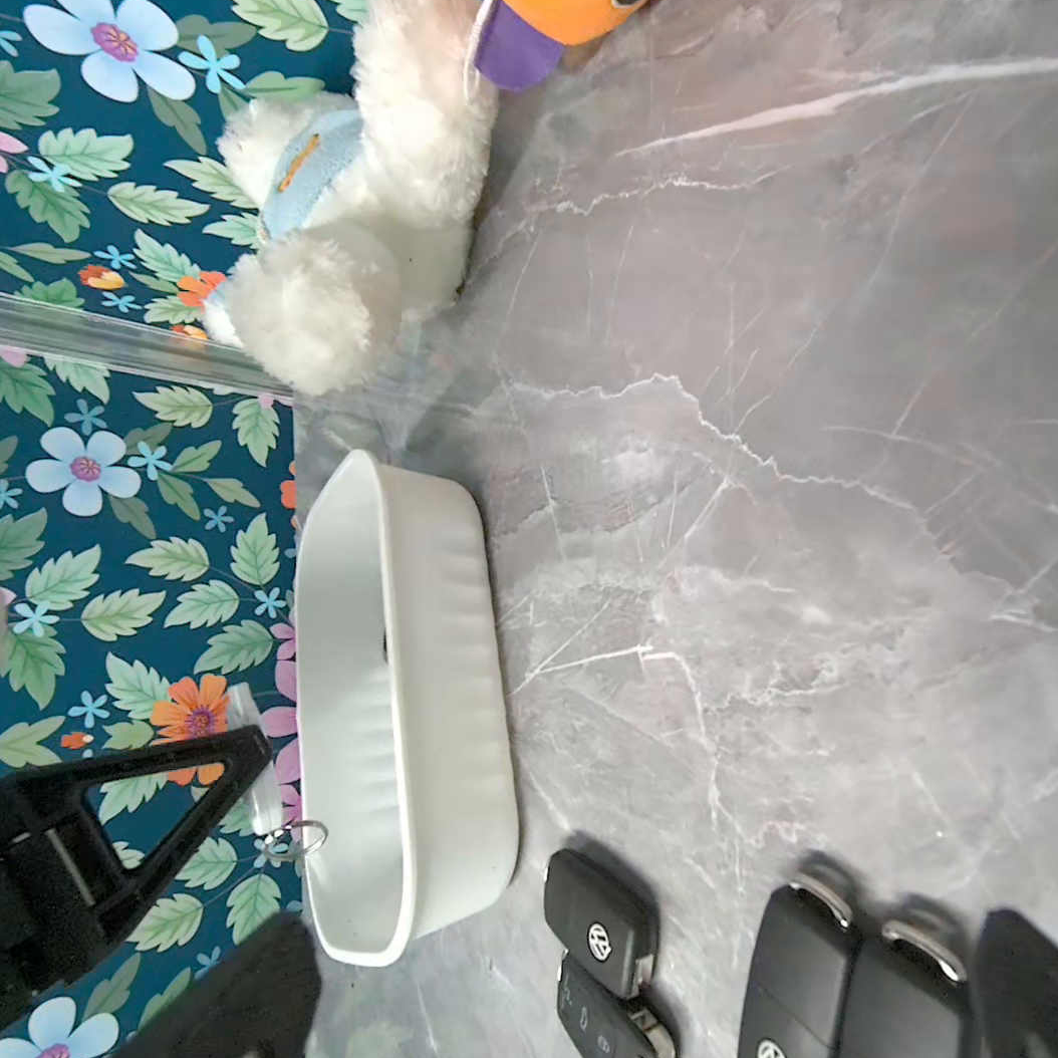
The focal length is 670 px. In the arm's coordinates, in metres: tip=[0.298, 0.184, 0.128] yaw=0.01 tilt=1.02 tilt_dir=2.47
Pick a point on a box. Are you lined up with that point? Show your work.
Box: at (422, 708)
Going straight down, the gripper lands at: (1000, 816)
Error right in the image ~ -0.225 m
Error up in the image ~ 0.010 m
Image right, in the arm's axes = (cos(yaw), sin(yaw)) = (cos(0.01), sin(0.01)) = (1.000, 0.010)
Image up, in the arm's axes = (-sin(yaw), cos(yaw)) = (-0.010, 1.000)
Move = error right * image right + error up * image up = -0.225 * (1.000, 0.010) + 0.010 * (-0.010, 1.000) = (-0.225, 0.008) m
New position = tip + move = (0.298, 0.184) + (-0.225, 0.008) = (0.073, 0.192) m
Length of the move = sqrt((-0.225)**2 + 0.008**2) = 0.225 m
Lined up (within 0.02 m)? 0.225 >= 0.02, so no
